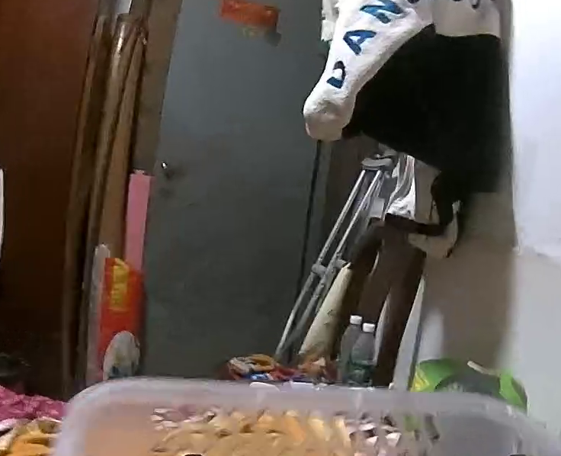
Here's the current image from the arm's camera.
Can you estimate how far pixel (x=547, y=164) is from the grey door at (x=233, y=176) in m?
1.71

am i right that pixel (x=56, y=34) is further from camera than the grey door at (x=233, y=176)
no

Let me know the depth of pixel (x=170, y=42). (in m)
2.52

